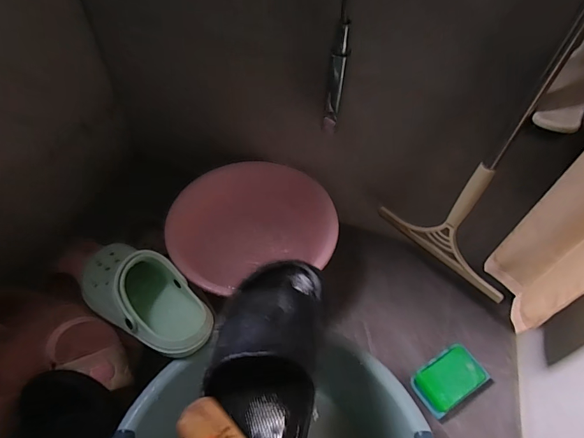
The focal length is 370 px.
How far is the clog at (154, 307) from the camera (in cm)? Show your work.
Opposite edges: (88, 257), (210, 336)
True span ≈ 20.7 cm
Span in pixels = √((210 - 88)² + (336 - 257)²) = 145 px
Depth = focal length × true span / span in pixels = 370 × 20.7 / 145 = 52.8 cm
